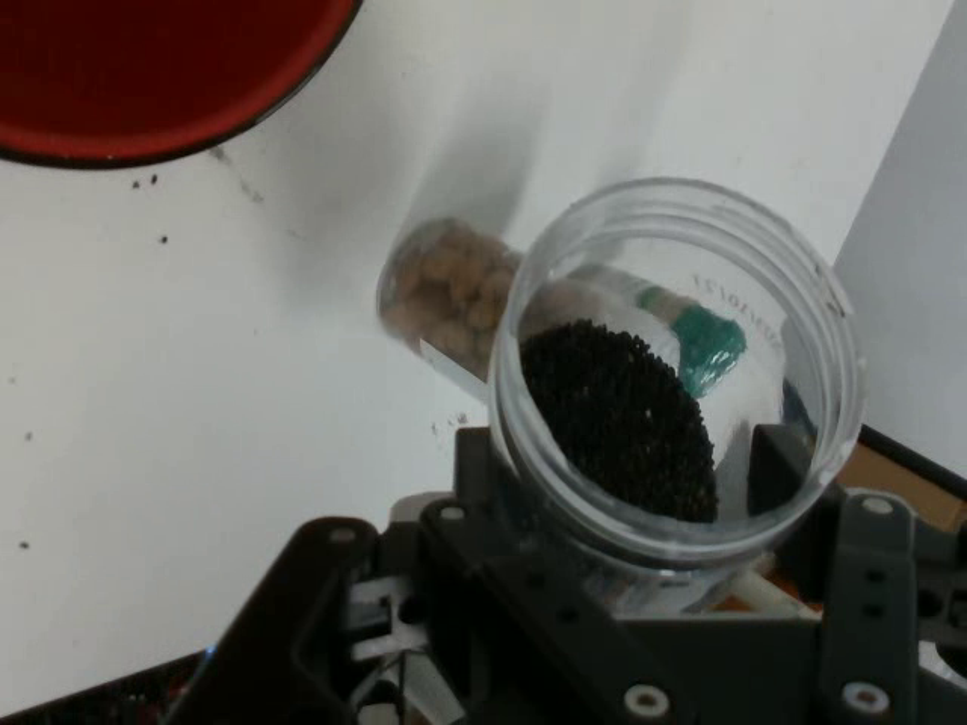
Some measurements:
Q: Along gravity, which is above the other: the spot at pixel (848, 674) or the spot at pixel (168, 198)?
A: the spot at pixel (848, 674)
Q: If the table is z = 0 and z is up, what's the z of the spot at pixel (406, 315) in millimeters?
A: 19 mm
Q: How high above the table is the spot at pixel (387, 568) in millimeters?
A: 201 mm
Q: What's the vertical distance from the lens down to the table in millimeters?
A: 278 mm
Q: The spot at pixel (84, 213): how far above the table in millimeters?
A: 0 mm
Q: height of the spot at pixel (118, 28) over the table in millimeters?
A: 24 mm
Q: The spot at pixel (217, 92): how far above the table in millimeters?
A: 54 mm
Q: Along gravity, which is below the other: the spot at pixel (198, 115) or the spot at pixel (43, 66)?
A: the spot at pixel (43, 66)
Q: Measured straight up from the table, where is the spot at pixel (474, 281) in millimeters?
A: 43 mm
